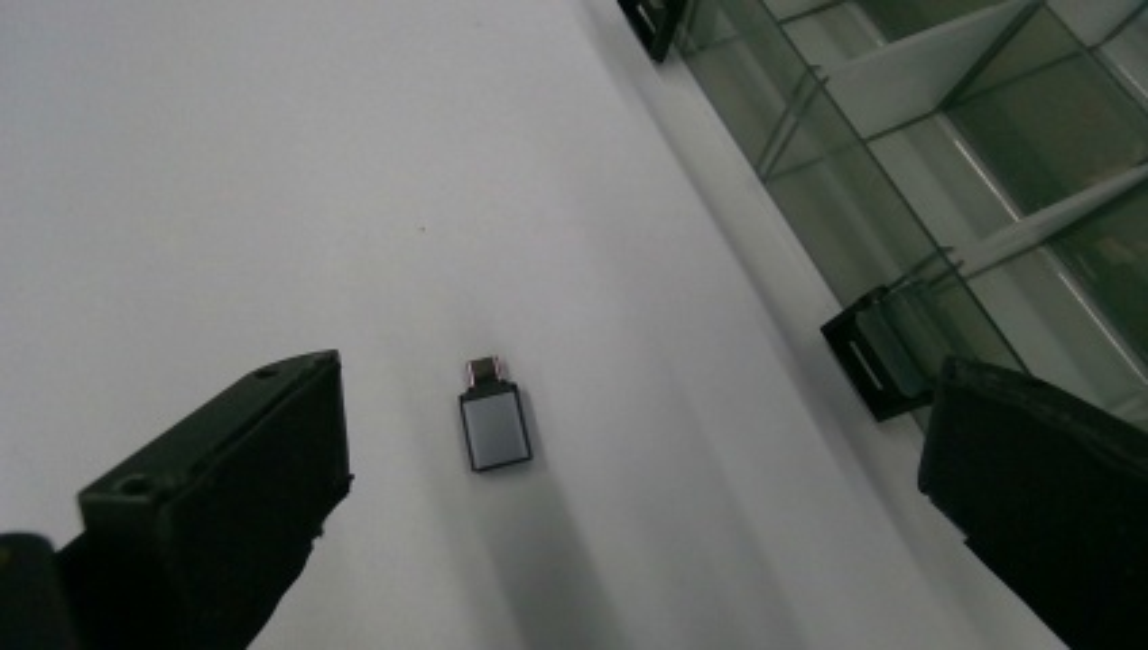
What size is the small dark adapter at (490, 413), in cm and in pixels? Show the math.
Actual span ≈ 2.5 cm
Edge pixels: (480, 362), (502, 465)
Apparent span = √((502 - 480)² + (465 - 362)²) = 105 px
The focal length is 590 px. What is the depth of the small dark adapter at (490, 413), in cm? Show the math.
Depth = focal length × actual span / apparent span = 590 × 2.5 / 105 = 14.0 cm
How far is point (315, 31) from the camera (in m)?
0.185
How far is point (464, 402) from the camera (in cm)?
13.9
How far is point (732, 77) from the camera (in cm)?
15.7
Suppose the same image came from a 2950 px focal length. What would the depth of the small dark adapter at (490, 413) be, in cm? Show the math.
Depth = focal length × actual span / apparent span = 2950 × 2.5 / 105 = 70.2 cm
